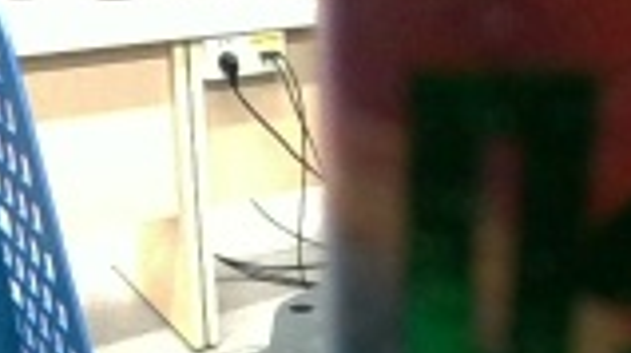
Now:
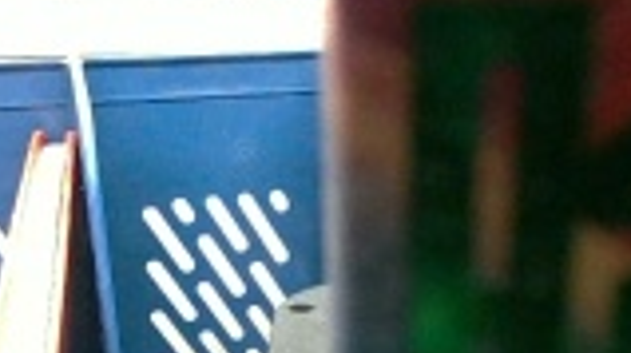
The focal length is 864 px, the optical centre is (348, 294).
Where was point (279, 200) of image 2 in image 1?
out of view
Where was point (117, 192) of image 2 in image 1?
out of view
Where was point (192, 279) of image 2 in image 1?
out of view
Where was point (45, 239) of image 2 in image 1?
out of view
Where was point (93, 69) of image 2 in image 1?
out of view
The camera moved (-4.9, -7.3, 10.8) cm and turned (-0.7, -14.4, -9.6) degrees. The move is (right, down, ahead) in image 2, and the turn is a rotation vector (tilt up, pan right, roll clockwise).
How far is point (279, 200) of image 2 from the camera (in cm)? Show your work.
Same point in image 1: out of view, so can't triangulate
Estimated depth ≈ 29.2 cm
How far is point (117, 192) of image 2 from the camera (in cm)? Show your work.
Same point in image 1: out of view, so can't triangulate
Estimated depth ≈ 27.4 cm
